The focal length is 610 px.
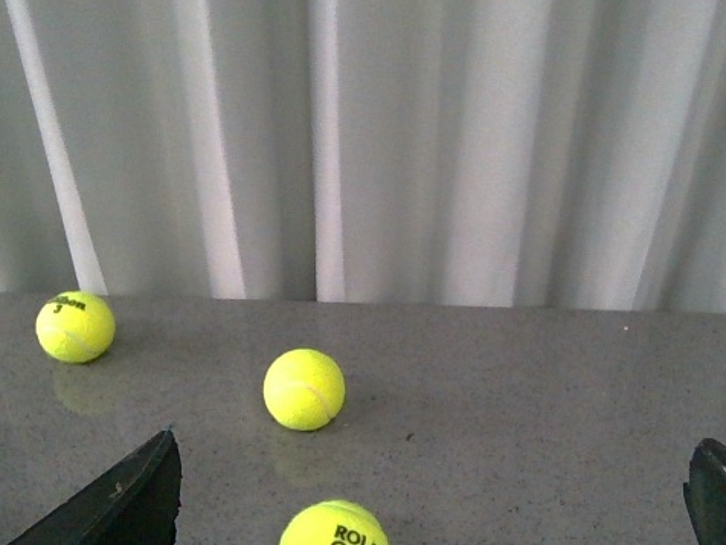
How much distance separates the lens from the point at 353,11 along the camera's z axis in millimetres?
568

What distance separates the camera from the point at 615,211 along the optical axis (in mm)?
671

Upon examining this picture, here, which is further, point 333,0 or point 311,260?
point 311,260

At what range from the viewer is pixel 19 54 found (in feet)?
1.978

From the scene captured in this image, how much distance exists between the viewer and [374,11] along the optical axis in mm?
580

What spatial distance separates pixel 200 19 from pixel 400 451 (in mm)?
424

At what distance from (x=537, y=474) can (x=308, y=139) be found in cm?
40.8

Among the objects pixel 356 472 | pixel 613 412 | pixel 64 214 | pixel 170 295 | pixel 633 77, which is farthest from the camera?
pixel 170 295

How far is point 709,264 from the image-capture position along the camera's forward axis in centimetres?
72.7

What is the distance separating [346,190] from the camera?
25.47 inches

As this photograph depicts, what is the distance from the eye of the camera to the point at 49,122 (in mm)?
612

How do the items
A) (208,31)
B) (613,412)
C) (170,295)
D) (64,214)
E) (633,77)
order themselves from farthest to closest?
(170,295)
(64,214)
(633,77)
(208,31)
(613,412)

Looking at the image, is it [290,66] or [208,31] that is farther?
[290,66]

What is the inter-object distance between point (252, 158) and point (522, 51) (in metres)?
0.288

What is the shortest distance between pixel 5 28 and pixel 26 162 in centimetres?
14.5

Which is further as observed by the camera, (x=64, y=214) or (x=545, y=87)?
(x=64, y=214)

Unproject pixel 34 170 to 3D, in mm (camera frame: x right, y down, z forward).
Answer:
(-367, -114, 691)

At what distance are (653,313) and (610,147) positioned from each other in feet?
0.669

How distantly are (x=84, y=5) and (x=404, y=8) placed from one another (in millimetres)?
301

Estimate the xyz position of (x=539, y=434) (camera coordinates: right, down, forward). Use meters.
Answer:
(0.151, 0.139, 0.509)

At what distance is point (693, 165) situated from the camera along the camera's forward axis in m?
0.654

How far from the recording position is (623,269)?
695 millimetres

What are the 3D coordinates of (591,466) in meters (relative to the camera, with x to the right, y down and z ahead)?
(0.184, 0.157, 0.476)
